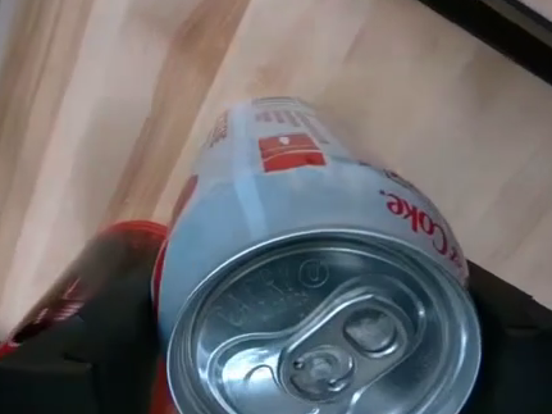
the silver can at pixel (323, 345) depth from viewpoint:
7 centimeters
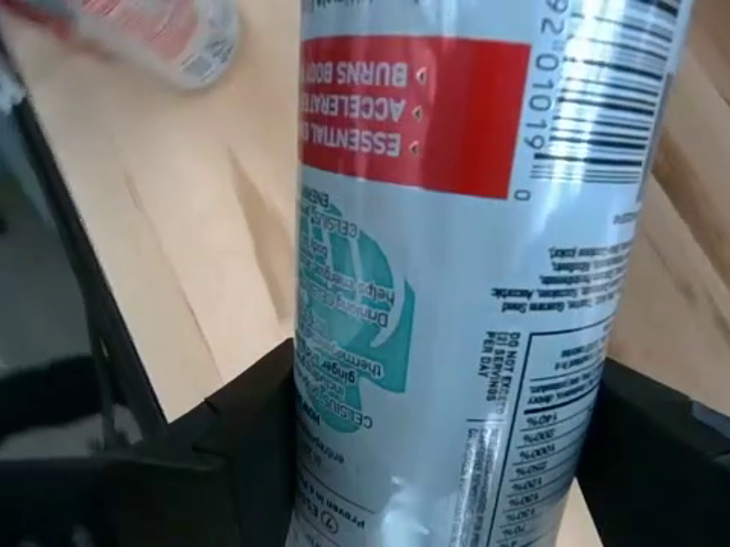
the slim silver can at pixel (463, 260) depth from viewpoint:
6 centimeters
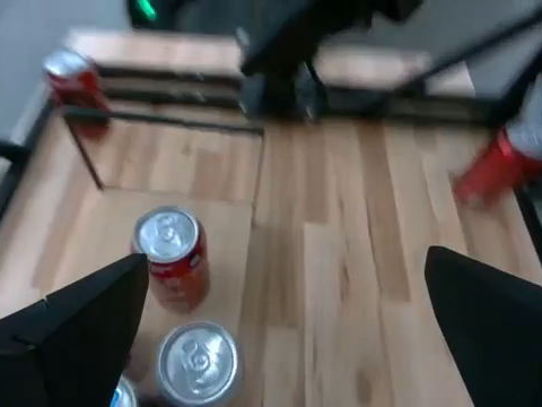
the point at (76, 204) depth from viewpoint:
49 centimeters
